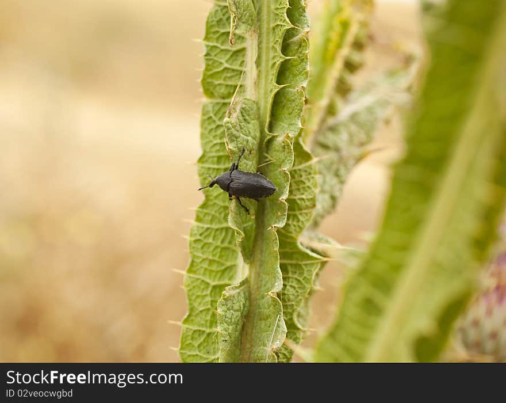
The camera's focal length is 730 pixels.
Q1. Determine the length of the beetle's shell located at (250, 185). Measure in centimetres. Answer in a sentence.
A1. It's about 1.0 centimeters long.

Q2. the beetle's shell located at (250, 185) how wide
Measure in centimetres. Tell me briefly.
A2. Approximately 0.5 centimeters.

